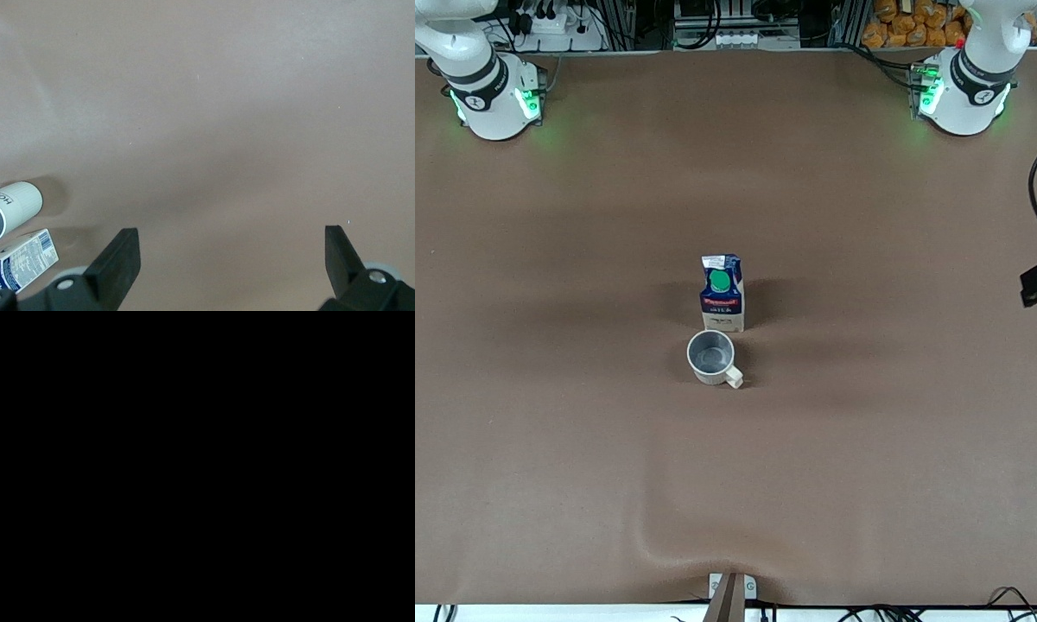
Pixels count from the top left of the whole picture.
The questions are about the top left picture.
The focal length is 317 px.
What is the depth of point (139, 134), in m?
0.602
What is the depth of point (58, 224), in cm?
63.8
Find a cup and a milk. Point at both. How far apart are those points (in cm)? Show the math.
Cup: pixel (13, 205), depth ≈ 56.0 cm
Milk: pixel (25, 259), depth ≈ 56.9 cm
Difference across the image ≈ 10.2 cm
Depth difference = 56.9 - 56.0 = 0.9 cm
Distance = √(difference across the image² + depth difference²) = √(10.2² + 0.9²) = 10.2 cm
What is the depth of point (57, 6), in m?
0.576
